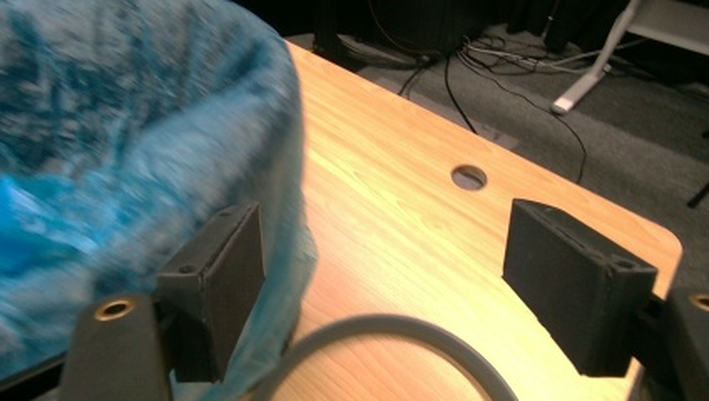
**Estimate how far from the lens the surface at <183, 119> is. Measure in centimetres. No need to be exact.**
15

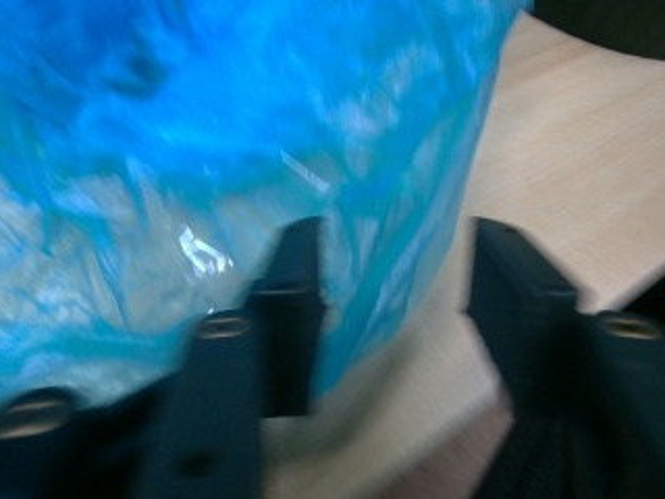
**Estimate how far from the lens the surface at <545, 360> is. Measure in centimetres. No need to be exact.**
8

